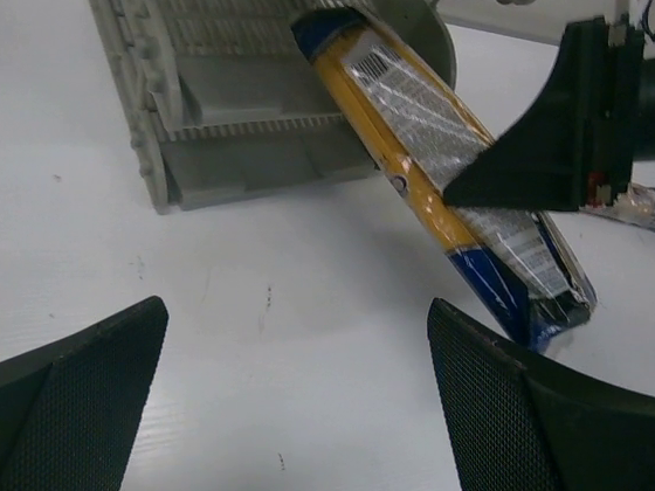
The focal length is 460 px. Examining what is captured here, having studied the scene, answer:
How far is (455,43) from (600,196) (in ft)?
1.626

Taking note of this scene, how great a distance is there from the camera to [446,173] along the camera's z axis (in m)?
0.303

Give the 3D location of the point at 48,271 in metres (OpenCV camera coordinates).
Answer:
(-0.206, 0.019, 0.330)

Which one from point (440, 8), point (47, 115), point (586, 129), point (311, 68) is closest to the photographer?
point (586, 129)

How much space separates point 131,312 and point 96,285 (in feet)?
0.813

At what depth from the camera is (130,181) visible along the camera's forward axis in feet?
1.266

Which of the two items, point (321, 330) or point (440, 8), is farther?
point (440, 8)

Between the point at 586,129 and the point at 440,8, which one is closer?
the point at 586,129

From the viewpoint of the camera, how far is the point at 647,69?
0.790ft

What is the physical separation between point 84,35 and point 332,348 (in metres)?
0.377

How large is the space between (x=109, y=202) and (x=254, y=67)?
0.162 m

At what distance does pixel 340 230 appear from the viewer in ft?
1.478

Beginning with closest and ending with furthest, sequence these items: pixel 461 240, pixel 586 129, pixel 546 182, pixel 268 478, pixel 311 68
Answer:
pixel 586 129 < pixel 546 182 < pixel 461 240 < pixel 268 478 < pixel 311 68

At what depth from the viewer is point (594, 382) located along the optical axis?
8.2 centimetres

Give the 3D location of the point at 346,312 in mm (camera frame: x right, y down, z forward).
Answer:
(17, 61, 414)

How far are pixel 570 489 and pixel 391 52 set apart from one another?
29.7cm

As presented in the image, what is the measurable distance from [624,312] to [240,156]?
49.2 cm

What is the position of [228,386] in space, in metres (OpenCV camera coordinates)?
(-0.076, 0.108, 0.347)

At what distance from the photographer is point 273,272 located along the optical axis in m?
0.402

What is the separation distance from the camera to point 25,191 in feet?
1.143

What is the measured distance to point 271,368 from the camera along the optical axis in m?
0.366

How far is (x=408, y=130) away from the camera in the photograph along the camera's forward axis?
12.03 inches

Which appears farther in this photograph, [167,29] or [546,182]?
[167,29]
